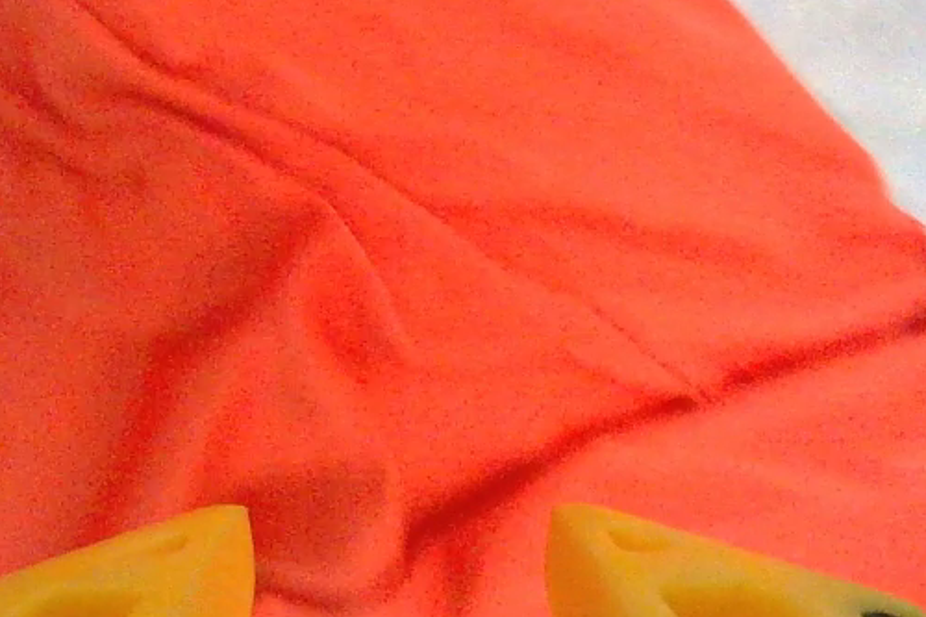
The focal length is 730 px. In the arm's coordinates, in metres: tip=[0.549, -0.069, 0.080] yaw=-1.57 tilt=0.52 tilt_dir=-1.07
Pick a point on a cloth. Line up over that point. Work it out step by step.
Cloth: pixel (336, 176)
Going straight down, the gripper lands at: (270, 396)
Error right in the picture ≈ 0.015 m
Error up in the picture ≈ 0.041 m
Picture right, in the arm's axes = (cos(yaw), sin(yaw)) = (cos(-1.57), sin(-1.57)) = (0.001, -1.000)
Picture up, in the arm's axes = (-sin(yaw), cos(yaw)) = (1.000, 0.001)
Move = error right * picture right + error up * picture up = 0.015 * (0.001, -1.000) + 0.041 * (1.000, 0.001) = (0.041, -0.015) m
New position = tip + move = (0.549, -0.069) + (0.041, -0.015) = (0.590, -0.084) m
Length of the move = sqrt(0.041^2 + (-0.015)^2) = 0.044 m
Already lined up (within 0.02 m)? 0.044 >= 0.02, so no
